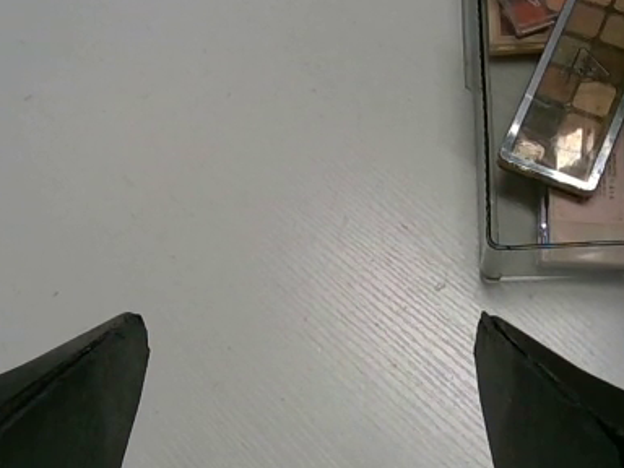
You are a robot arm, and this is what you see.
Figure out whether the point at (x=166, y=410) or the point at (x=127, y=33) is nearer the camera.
the point at (x=166, y=410)

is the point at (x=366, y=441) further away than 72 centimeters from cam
no

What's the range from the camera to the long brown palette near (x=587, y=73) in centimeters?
32.9 centimeters

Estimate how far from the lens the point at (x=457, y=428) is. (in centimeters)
30.6 centimeters

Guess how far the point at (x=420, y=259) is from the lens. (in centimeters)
34.3 centimeters

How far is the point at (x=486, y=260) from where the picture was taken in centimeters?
30.9 centimeters

